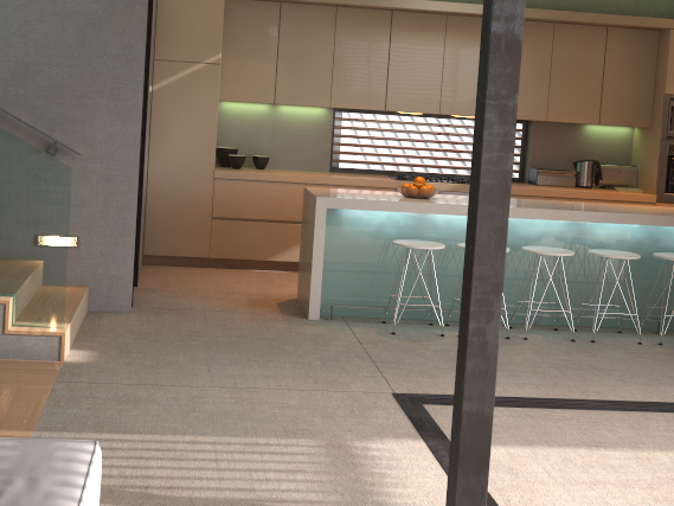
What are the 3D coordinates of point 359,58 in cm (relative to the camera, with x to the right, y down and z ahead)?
(21, -182, 970)

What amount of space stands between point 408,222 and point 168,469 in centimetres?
375

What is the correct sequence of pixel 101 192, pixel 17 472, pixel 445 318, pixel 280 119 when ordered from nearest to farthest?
pixel 17 472 < pixel 101 192 < pixel 445 318 < pixel 280 119

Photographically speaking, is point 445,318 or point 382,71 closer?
point 445,318

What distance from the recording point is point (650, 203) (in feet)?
33.0

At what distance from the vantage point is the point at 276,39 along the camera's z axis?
31.3ft

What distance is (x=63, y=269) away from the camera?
238 inches

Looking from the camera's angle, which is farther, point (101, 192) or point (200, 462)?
point (101, 192)

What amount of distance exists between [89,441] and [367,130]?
7049 mm

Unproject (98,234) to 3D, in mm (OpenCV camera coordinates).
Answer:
(-1685, -135, 7359)

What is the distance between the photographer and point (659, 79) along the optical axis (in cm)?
1006

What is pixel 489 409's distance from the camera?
3.97 metres

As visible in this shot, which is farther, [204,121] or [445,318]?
[204,121]

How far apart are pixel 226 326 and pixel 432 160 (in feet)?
12.9

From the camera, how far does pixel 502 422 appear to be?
560cm

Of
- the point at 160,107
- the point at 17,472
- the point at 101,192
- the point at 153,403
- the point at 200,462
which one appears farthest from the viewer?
the point at 160,107

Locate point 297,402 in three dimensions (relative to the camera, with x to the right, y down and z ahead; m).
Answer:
(-0.21, 0.78, 5.61)

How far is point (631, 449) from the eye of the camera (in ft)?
17.4

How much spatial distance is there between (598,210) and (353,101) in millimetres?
2746

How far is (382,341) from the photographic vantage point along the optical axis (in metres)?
7.15

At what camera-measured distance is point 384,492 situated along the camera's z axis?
4.43 meters

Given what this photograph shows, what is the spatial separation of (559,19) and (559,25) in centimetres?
24

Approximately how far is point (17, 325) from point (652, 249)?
188 inches
